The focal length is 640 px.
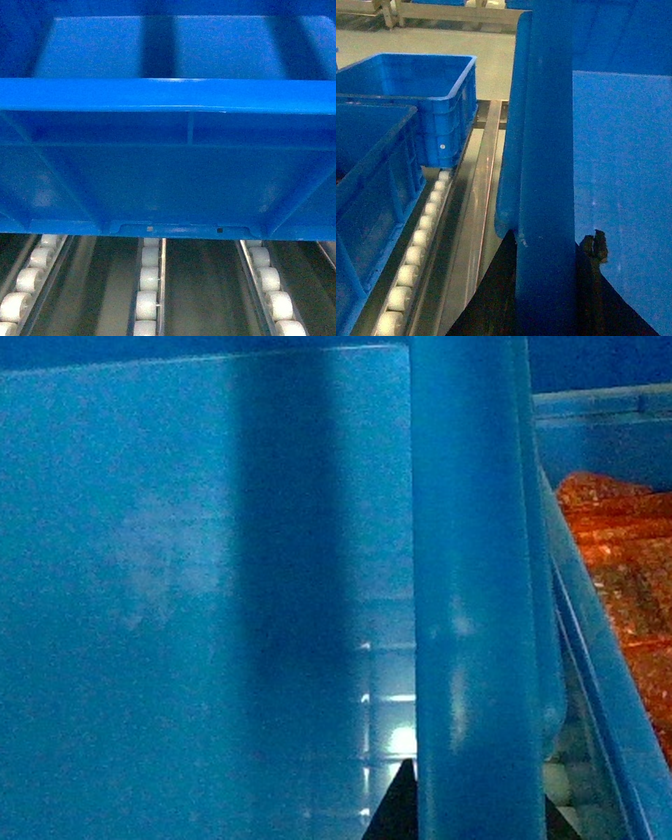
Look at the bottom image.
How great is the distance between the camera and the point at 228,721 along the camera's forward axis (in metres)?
0.246

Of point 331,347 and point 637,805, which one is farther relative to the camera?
point 331,347

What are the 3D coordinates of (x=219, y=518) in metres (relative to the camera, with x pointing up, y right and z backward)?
(0.029, -0.049, -0.281)

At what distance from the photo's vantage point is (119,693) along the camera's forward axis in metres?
0.259

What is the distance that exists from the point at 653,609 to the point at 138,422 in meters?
0.312

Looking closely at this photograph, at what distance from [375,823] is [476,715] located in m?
0.022

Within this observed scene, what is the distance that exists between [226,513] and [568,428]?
0.287 m

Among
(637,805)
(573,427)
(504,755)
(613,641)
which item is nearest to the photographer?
(504,755)

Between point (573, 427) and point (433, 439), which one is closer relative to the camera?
point (433, 439)

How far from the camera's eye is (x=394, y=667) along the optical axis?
0.815 ft

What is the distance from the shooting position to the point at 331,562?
264 millimetres

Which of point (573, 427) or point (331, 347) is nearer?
point (331, 347)

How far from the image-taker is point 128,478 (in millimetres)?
297

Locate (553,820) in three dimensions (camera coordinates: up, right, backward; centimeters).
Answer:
(-3.1, 2.9, -8.1)

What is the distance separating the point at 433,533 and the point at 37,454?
10.84 inches

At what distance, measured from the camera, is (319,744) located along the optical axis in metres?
0.238

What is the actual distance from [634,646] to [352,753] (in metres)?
0.216

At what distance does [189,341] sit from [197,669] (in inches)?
6.09

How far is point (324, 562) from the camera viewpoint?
26.5cm

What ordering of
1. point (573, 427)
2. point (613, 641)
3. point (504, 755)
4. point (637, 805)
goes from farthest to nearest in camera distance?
point (573, 427) → point (613, 641) → point (637, 805) → point (504, 755)

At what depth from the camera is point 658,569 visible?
402 mm

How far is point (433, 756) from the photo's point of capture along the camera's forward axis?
7.2cm

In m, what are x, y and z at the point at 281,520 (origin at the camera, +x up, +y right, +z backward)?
(0.028, -0.023, -0.275)
